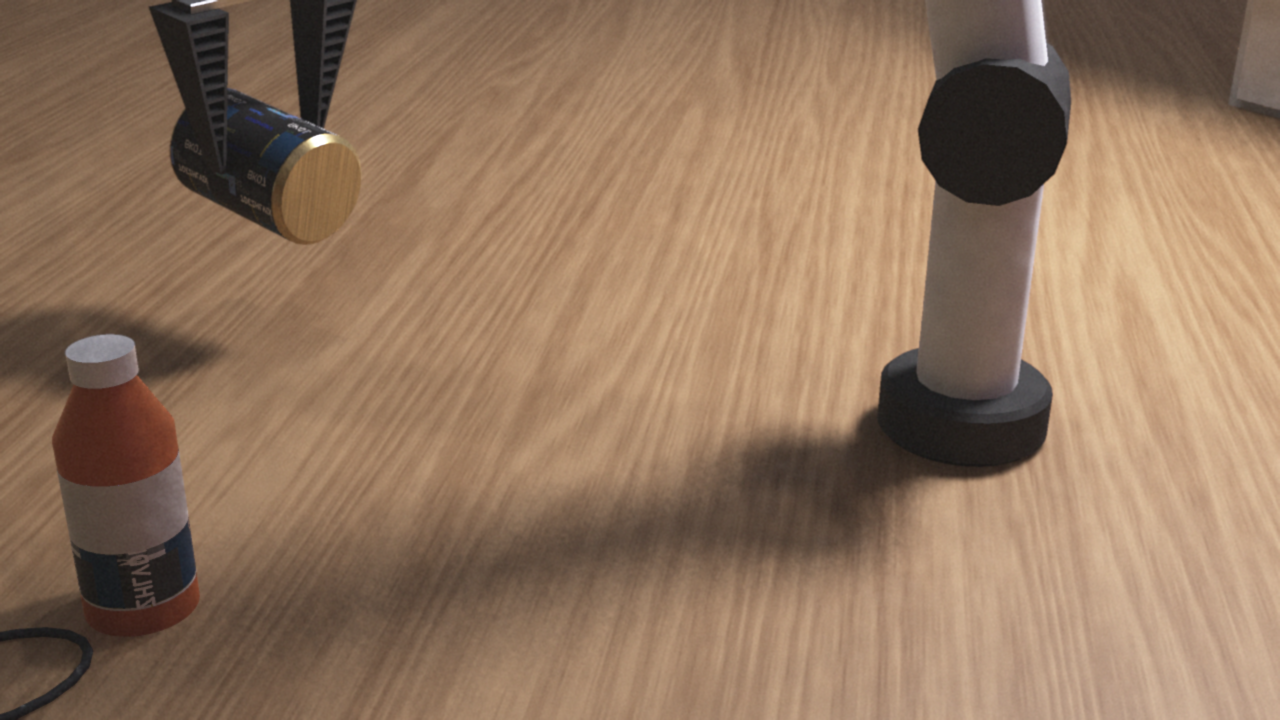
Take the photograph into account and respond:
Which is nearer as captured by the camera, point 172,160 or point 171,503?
point 171,503

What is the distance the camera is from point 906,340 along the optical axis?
102.5 centimetres

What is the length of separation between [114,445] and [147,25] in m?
1.31

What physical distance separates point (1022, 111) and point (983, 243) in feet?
0.27

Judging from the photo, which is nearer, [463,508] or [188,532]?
[188,532]

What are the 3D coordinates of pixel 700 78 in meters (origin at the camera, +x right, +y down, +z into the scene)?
(0.067, -0.311, 1.638)

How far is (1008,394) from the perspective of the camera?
875 mm

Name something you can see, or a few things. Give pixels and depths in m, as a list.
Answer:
- bottle [123, 494]: 0.681 m

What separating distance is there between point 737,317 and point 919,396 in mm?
215

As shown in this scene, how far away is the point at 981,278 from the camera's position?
83.6cm

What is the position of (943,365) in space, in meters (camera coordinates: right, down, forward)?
(0.177, 0.003, 0.868)

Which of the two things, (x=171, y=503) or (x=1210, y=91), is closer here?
(x=171, y=503)

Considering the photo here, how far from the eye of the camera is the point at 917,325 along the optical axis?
1.05 meters

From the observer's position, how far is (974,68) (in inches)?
30.54

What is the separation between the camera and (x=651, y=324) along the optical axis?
3.431ft

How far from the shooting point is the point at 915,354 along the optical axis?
924 millimetres

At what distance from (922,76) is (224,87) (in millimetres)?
952

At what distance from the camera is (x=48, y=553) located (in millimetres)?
778
